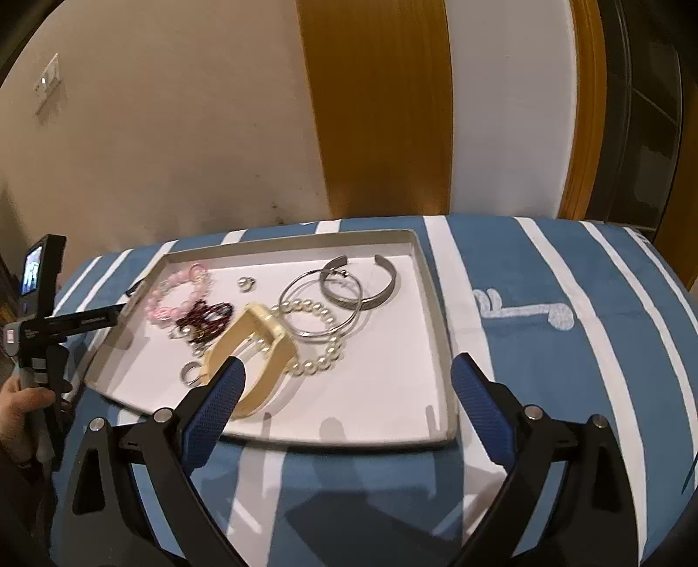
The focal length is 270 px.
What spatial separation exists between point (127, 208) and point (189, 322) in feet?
1.217

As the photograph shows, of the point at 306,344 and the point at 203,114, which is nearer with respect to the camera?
the point at 306,344

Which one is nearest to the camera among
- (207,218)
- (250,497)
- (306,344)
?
(250,497)

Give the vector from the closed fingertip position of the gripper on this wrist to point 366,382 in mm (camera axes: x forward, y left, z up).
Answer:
(40, -11, -29)

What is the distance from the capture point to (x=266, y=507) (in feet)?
0.360

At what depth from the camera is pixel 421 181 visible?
0.315 m

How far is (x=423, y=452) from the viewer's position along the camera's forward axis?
0.423ft

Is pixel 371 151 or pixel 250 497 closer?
pixel 250 497

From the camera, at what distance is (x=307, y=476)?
12.4cm

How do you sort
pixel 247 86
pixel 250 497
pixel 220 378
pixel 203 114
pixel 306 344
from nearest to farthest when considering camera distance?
1. pixel 220 378
2. pixel 250 497
3. pixel 306 344
4. pixel 247 86
5. pixel 203 114

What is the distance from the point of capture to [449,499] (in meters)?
0.105

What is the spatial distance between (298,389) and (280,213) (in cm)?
28.5

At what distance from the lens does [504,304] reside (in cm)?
20.3

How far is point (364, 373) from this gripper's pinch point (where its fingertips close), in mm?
53

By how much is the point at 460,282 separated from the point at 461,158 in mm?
177

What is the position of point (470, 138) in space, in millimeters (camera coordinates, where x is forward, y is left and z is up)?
(275, -152, 180)

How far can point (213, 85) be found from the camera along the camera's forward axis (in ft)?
0.810

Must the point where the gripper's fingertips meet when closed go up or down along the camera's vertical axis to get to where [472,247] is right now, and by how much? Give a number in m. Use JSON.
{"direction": "up", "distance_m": 0.075}

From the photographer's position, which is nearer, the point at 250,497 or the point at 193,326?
the point at 250,497

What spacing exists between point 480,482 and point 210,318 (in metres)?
0.249

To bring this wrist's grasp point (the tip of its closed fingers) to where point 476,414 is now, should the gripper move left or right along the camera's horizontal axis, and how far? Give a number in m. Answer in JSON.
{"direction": "right", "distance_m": 0.045}

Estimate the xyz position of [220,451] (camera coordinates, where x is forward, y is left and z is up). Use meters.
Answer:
(0.135, 0.083, -0.109)

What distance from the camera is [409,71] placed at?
222 mm

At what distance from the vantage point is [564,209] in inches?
12.23

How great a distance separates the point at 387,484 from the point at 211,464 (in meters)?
0.111

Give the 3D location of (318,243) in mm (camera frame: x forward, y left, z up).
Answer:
(263, 29, 40)

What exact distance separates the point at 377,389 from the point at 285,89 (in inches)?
13.06
